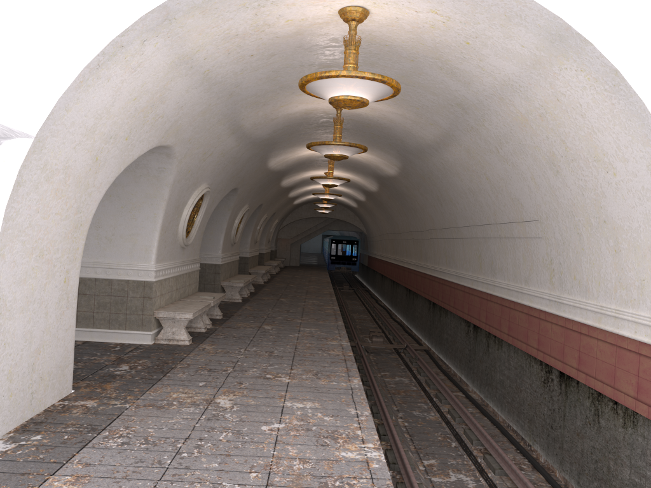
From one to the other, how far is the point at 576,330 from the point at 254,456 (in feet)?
13.7

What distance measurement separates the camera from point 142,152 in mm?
6548

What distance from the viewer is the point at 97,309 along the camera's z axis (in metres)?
8.67

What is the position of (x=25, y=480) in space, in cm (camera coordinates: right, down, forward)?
(-205, 162, 385)

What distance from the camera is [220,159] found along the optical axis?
9.92m

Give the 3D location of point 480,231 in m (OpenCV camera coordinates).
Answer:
(2.83, -0.23, 10.29)

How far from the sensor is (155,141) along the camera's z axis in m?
6.68

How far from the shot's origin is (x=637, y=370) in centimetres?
536

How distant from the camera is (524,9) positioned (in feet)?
15.0

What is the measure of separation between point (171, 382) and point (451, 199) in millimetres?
6979

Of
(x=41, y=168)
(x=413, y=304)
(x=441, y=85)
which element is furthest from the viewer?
(x=413, y=304)

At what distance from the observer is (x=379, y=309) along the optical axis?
2347 cm

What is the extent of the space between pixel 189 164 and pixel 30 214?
3.93 metres

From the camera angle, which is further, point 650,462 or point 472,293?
point 472,293

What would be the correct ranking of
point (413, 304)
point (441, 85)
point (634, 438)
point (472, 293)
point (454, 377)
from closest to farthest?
point (634, 438)
point (441, 85)
point (472, 293)
point (454, 377)
point (413, 304)

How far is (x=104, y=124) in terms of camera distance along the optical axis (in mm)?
5266

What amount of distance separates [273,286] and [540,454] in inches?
521

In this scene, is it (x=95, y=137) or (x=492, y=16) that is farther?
(x=95, y=137)

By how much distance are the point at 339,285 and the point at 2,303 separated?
32138 millimetres

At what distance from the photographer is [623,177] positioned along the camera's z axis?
5.20m

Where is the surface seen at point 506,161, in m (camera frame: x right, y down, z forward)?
(2.45, -1.11, 7.63)

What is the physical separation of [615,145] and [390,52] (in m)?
2.72

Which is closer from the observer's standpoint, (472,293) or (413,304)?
(472,293)
